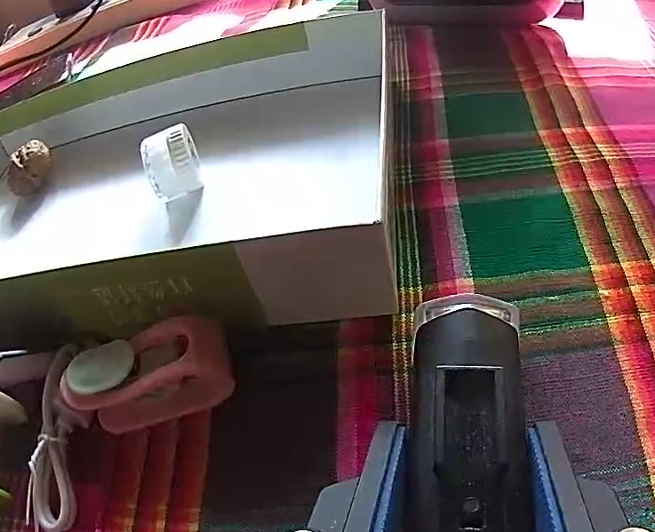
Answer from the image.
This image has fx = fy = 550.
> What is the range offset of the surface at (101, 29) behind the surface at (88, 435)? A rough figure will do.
30 cm.
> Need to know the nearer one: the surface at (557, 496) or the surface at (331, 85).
The surface at (557, 496).
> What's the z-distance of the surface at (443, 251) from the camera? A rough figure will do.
17 cm.
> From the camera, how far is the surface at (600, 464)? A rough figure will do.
11 cm.
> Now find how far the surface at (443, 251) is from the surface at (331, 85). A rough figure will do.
12 cm.
